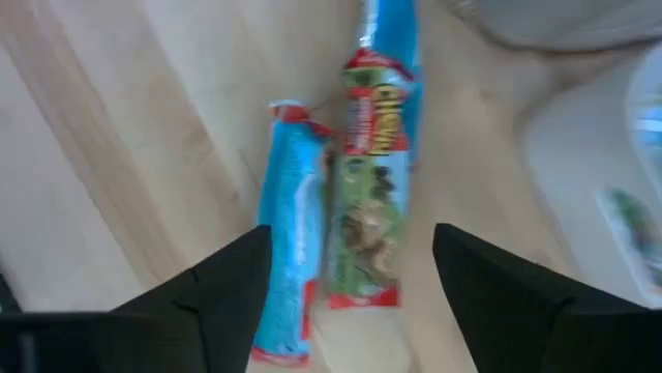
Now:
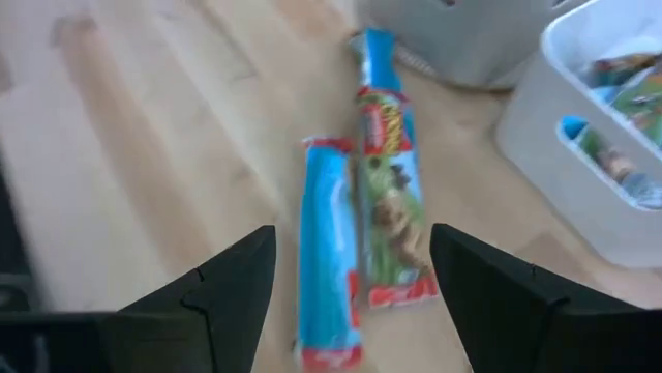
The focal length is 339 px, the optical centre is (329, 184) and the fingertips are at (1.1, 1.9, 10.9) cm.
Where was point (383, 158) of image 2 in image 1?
[366, 158]
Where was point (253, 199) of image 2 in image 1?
[210, 171]
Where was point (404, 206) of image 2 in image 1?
[381, 218]
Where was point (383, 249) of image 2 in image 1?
[349, 260]
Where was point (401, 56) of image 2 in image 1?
out of view
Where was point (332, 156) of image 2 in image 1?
[302, 146]
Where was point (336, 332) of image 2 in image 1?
[283, 340]
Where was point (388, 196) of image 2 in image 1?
[364, 205]
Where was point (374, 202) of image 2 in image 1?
[347, 210]
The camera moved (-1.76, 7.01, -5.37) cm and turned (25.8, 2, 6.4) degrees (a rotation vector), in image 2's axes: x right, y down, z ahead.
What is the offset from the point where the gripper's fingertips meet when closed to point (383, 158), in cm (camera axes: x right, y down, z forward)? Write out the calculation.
Match in image 1: (366, 158)
Lens distortion: small
Corrected for the turn = (366, 158) rotated by (-25.8, -2, -6.4) degrees = (362, 313)
Disparity in y = 313 - 158 = 155 px
Pixels from centre = 313 - 184 = 129 px
Depth = (focal length * move down - pixels from centre * move ahead) / disparity = (339 * 7.01 - 129 * (-5.37)) / 155 = (2376.39 - (-692.73)) / 155 = 3069.12 / 155 = 19.8 cm
Right of the camera = (x - centre x) * depth / focal length = (383 - 329) * 19.8 / 339 = 3.2 cm
Down from the camera = (y - centre y) * depth / focal length = (158 - 184) * 19.8 / 339 = -1.5 cm
From the fingertips = (right, down, depth) - fingertips = (3.2, -1.5, 19.8) - (1.1, 1.9, 10.9) = (2.1, -3.4, 8.9) cm
Between the fingers? no
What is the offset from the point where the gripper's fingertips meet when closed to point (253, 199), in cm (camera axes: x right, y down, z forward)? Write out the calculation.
Match in image 1: (210, 171)
Lens distortion: small
Corrected for the turn = (210, 171) rotated by (-25.8, -2, -6.4) degrees = (192, 349)
Disparity in y = 349 - 199 = 150 px
Pixels from centre = 349 - 184 = 165 px
Depth = (focal length * move down - pixels from centre * move ahead) / disparity = (339 * 7.01 - 165 * (-5.37)) / 150 = (2376.39 - (-886.05)) / 150 = 3262.44 / 150 = 21.7 cm
Right of the camera = (x - centre x) * depth / focal length = (253 - 329) * 21.7 / 339 = -4.9 cm
Down from the camera = (y - centre y) * depth / focal length = (199 - 184) * 21.7 / 339 = 1.0 cm
From the fingertips = (right, down, depth) - fingertips = (-4.9, 1.0, 21.7) - (1.1, 1.9, 10.9) = (-6.0, -0.9, 10.8) cm
Between the fingers? no
